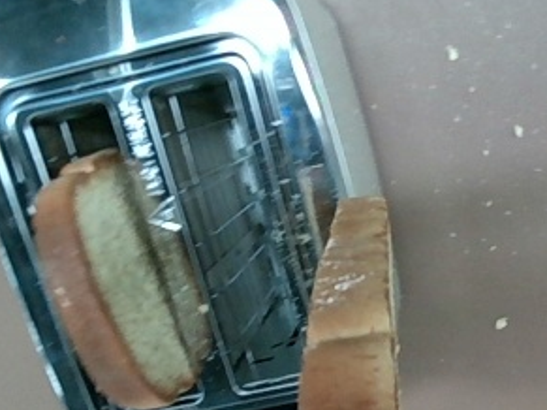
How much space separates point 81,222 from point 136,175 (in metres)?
0.04

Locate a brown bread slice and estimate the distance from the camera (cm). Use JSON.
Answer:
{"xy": [354, 386], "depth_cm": 12.6}

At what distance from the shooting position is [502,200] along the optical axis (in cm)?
46.9

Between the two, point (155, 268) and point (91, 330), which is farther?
point (155, 268)

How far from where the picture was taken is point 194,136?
0.33 m

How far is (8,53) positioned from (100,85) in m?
0.04

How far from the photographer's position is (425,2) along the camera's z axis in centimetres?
45.6

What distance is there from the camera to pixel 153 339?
0.30m

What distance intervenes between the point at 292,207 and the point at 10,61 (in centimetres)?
12.6

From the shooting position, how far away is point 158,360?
0.30 meters

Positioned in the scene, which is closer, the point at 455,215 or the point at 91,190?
the point at 91,190

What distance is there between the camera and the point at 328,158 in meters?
0.31

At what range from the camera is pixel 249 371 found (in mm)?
332

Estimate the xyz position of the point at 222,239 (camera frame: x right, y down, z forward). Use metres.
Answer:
(-0.022, 0.016, 0.334)

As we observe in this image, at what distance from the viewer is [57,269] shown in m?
0.28

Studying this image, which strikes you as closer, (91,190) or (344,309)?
(344,309)

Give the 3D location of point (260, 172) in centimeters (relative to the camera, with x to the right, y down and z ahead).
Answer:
(-0.5, -1.3, 31.2)

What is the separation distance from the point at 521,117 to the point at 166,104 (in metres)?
0.25
